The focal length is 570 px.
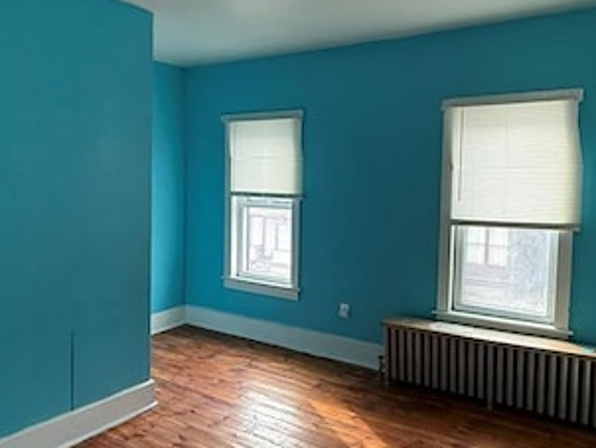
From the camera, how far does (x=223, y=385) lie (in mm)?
4092

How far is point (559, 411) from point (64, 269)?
307cm

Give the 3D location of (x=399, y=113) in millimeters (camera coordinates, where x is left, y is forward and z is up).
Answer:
(-756, 4293, 838)

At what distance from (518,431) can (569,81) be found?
7.16 feet

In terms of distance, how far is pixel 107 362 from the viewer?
134 inches

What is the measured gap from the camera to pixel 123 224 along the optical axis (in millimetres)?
3448

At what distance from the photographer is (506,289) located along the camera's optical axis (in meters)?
4.02

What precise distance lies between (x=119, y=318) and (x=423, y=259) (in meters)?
2.21

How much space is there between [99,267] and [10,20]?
56.2 inches

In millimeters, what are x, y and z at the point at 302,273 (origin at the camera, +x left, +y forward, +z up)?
(-31, 4907, -420)

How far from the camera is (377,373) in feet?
14.5

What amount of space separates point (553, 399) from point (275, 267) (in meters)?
2.46

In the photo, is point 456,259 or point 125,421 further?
point 456,259

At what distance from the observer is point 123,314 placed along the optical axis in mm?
3484

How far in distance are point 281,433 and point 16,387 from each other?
1501 mm

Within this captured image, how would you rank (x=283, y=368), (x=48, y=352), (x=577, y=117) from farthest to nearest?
(x=283, y=368)
(x=577, y=117)
(x=48, y=352)

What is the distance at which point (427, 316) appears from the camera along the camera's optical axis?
14.0 feet

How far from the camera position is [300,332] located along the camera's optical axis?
495cm

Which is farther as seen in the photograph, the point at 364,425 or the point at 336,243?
the point at 336,243

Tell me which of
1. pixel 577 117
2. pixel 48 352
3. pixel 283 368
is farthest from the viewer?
pixel 283 368

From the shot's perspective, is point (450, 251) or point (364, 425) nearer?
point (364, 425)

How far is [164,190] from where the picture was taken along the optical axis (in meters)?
5.33

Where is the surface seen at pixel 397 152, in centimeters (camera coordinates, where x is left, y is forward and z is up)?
(-75, 433, 54)
